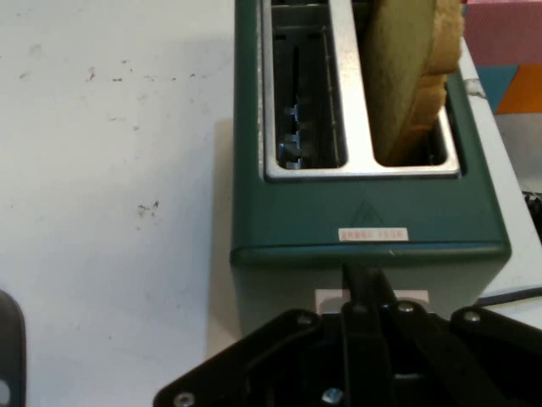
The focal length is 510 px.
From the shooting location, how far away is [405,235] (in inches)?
8.96

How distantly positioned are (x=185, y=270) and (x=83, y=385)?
0.343 feet

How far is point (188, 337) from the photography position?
0.369 metres

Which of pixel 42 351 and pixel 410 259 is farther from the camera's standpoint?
pixel 42 351

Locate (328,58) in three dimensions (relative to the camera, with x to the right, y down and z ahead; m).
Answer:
(0.034, -0.086, 0.306)

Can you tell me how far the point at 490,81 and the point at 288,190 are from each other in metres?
0.977

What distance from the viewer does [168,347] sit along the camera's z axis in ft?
1.203

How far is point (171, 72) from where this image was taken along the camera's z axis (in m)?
0.503

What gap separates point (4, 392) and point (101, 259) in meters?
0.116

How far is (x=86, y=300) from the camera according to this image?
0.386 meters

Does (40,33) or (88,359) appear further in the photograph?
(40,33)

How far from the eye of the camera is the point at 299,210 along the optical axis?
0.235 m

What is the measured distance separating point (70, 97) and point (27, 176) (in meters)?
0.092

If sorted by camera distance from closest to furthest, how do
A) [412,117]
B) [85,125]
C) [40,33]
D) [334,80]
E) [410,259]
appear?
[410,259] → [412,117] → [334,80] → [85,125] → [40,33]

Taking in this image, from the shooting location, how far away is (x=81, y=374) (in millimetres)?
359

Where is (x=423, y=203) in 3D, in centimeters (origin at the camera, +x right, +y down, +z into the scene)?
(6.9, 0.0, 23.5)

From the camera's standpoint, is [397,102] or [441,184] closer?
[441,184]

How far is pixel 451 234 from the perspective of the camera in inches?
8.97

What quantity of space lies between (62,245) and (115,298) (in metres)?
0.067

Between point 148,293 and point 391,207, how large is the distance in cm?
22.3

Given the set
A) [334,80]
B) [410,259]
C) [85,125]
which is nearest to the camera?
[410,259]

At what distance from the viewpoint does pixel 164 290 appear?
0.388m

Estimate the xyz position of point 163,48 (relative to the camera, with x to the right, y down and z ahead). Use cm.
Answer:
(-10.9, -15.6, 52.0)
